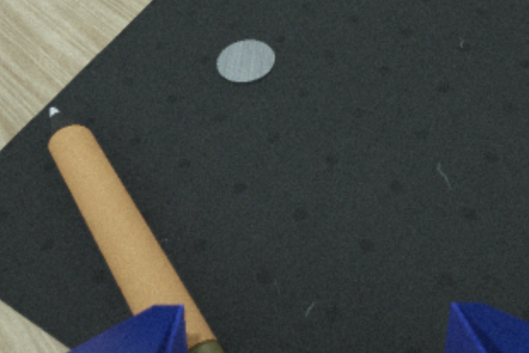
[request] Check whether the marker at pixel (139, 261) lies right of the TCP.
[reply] no
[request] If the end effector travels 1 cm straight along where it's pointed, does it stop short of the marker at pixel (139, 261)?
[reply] yes
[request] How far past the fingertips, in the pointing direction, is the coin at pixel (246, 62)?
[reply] roughly 0.10 m
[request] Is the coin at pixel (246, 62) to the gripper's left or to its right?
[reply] left
